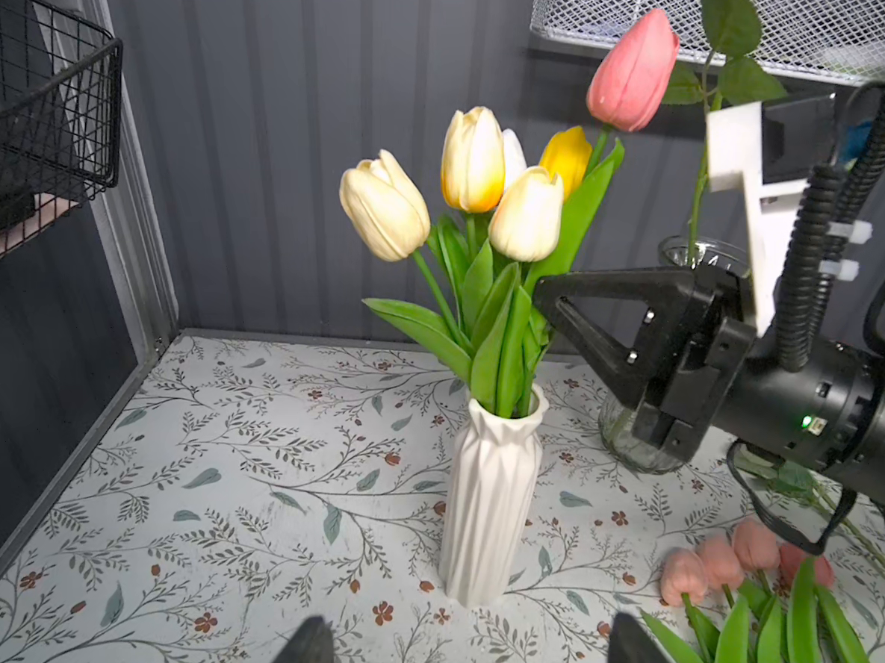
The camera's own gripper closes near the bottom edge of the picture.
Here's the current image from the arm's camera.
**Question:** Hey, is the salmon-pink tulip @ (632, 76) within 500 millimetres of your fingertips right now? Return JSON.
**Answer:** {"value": true}

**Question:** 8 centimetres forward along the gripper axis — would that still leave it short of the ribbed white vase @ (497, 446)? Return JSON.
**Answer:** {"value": true}

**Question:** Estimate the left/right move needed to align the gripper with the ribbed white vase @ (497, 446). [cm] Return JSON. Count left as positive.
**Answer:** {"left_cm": -2}

